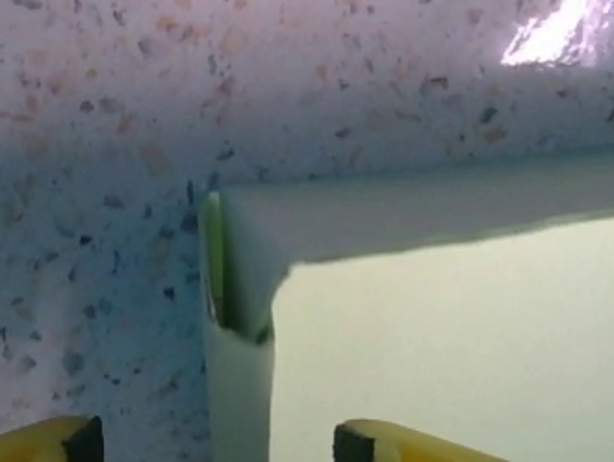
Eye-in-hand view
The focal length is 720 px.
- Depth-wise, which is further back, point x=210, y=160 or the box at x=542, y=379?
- The box at x=542, y=379
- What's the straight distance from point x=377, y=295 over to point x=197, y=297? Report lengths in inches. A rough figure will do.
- Approximately 1 inch
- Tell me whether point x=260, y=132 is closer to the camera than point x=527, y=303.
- Yes
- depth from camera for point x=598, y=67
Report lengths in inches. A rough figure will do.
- Approximately 5 inches
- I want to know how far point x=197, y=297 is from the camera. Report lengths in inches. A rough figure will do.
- Approximately 4 inches
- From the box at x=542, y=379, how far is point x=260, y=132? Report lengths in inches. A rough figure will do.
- Approximately 3 inches
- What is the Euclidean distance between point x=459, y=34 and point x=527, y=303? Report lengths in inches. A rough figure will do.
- Approximately 2 inches
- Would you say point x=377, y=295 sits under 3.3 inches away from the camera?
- No
